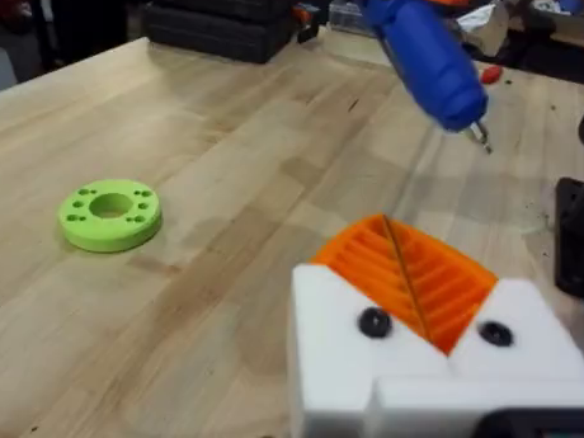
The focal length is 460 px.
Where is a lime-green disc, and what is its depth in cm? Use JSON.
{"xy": [111, 213], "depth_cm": 44.1}
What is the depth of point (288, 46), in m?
0.872
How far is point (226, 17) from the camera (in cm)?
76.8
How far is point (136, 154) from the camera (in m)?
0.533
